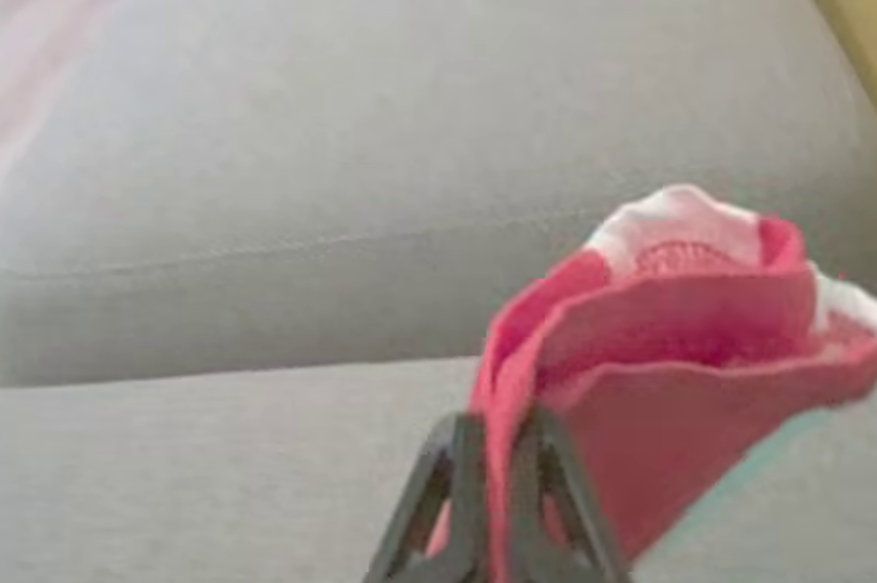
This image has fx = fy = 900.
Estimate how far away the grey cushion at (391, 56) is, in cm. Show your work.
Physical size ≈ 50.8 cm
Opposite edges: (59, 101), (810, 1)
Size in the image = √((810 − 59)² + (101 − 1)²) = 758 px
Distance = focal length × physical size ÷ size in the image = 900 × 50.8 ÷ 758 = 60.3 cm
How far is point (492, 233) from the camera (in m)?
0.48
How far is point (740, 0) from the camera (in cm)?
58.3
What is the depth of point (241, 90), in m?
0.56
